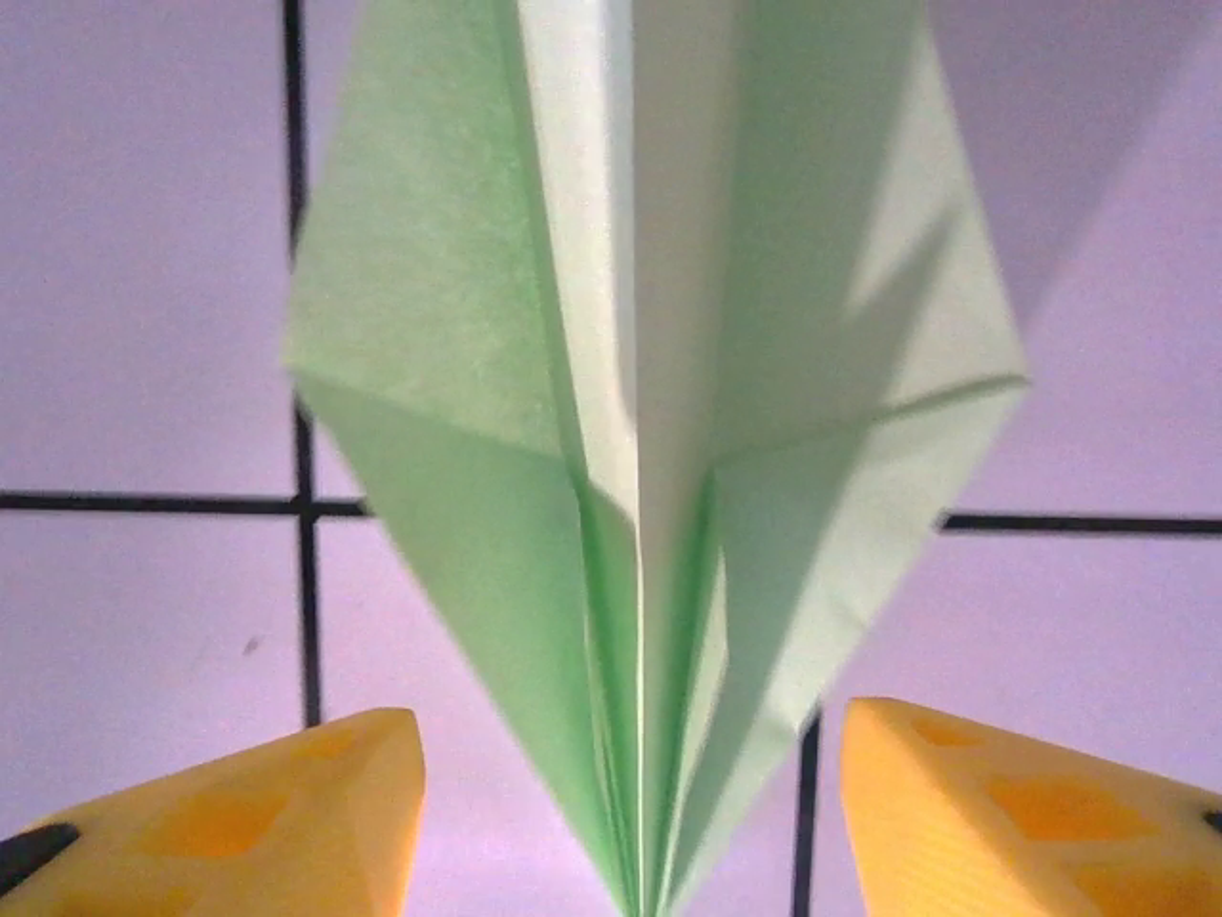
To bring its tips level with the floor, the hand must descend 5 cm.
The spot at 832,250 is 0 cm above the floor.
